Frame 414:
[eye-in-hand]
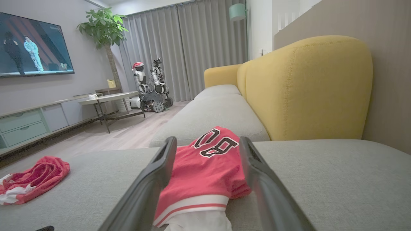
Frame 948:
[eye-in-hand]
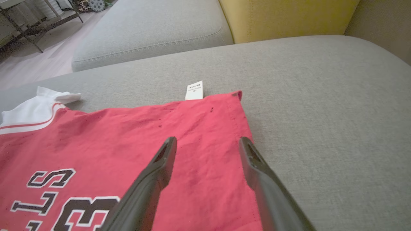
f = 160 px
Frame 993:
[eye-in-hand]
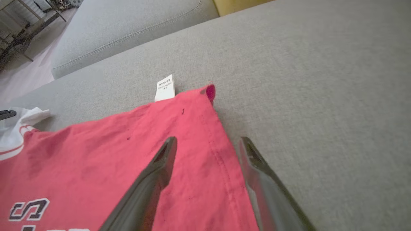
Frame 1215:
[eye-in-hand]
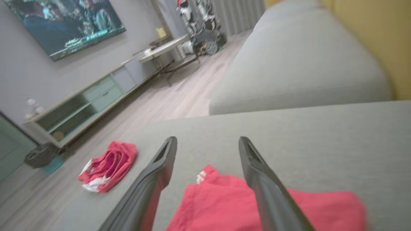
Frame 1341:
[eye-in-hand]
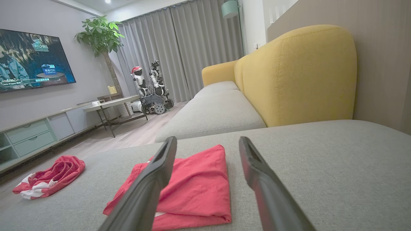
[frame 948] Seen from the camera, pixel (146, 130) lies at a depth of 21cm.
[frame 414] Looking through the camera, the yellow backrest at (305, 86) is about 53cm away.
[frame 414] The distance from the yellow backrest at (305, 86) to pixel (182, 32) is 365cm.
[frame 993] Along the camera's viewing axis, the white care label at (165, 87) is 20cm out.
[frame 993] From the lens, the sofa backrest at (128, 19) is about 43cm away.
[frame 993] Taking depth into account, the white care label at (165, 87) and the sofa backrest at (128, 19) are 38cm apart.
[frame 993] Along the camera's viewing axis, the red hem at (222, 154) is 14cm out.
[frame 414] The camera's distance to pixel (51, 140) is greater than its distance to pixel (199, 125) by 134cm.
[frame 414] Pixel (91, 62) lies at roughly 292cm from the camera.
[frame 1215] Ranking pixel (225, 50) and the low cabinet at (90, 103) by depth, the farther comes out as pixel (225, 50).
